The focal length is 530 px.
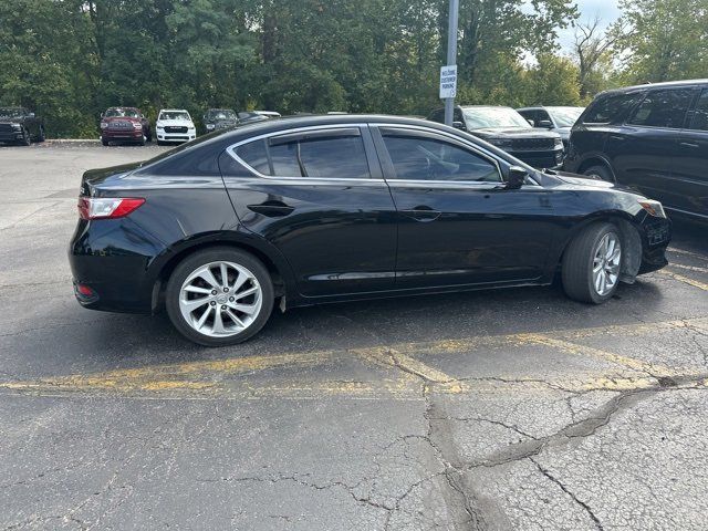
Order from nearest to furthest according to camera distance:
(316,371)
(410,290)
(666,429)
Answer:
(666,429)
(316,371)
(410,290)

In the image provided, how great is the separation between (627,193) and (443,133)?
1831mm

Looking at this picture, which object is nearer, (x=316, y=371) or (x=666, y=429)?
(x=666, y=429)

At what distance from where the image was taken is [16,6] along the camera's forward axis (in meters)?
26.6

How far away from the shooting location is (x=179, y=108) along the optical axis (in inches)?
1182

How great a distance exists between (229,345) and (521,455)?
2146 millimetres

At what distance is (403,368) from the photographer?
3.51 meters

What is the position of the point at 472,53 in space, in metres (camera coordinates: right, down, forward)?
(6.60, -11.75, 29.58)

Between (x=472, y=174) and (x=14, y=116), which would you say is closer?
(x=472, y=174)

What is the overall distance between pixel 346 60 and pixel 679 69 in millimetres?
17488

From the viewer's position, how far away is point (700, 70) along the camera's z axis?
89.1ft

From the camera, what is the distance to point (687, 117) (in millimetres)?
6191

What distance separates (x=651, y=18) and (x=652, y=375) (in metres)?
32.7

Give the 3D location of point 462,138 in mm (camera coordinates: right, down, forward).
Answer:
(867, -1008, 4242)

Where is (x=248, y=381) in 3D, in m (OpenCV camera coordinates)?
(-0.67, 0.73, 3.37)

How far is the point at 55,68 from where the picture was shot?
27.8 m

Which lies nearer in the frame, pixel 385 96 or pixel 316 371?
pixel 316 371

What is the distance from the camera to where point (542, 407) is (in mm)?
3055

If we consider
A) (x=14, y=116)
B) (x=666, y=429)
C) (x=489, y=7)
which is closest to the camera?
(x=666, y=429)

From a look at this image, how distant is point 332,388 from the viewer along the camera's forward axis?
3271mm

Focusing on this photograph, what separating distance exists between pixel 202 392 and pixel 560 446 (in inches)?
80.5

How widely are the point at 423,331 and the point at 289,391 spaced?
4.22ft

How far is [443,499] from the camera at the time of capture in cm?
234
